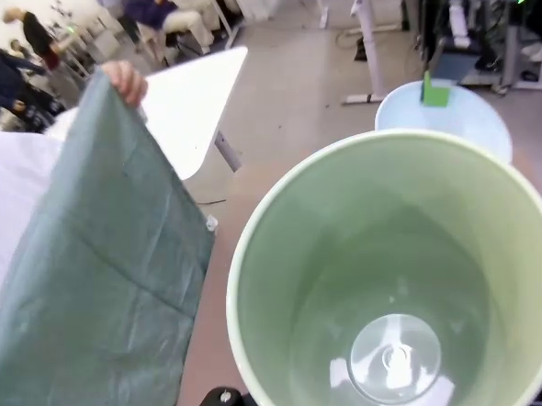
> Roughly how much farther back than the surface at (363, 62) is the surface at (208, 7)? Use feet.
Approximately 2.6 feet.
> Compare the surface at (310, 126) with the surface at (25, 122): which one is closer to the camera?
The surface at (310, 126).
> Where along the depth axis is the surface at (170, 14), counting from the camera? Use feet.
Approximately 9.4 feet.
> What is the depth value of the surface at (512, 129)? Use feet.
Approximately 5.0 feet.
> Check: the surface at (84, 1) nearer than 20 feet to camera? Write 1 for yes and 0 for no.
1
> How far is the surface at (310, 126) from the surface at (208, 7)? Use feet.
Approximately 7.0 feet.
